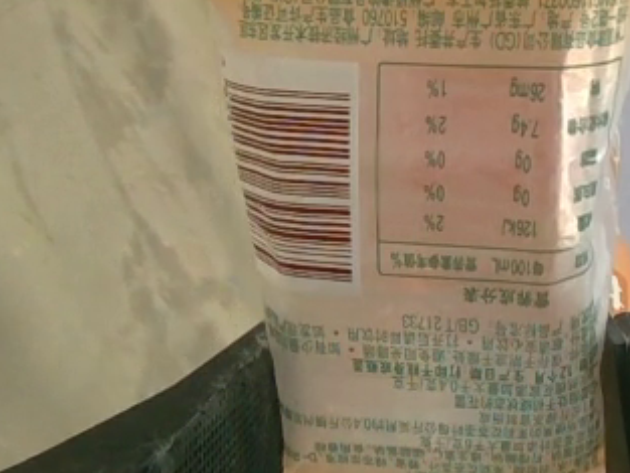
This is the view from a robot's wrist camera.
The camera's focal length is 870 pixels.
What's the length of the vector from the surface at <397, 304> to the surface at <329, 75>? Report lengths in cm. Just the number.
3.6
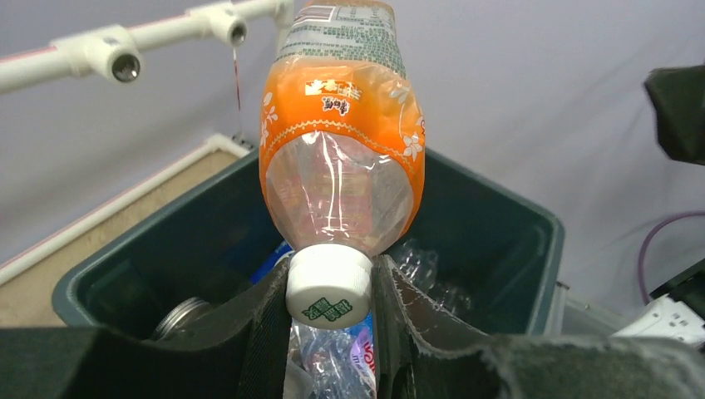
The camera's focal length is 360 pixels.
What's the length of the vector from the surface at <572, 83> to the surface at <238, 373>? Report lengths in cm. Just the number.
57.5
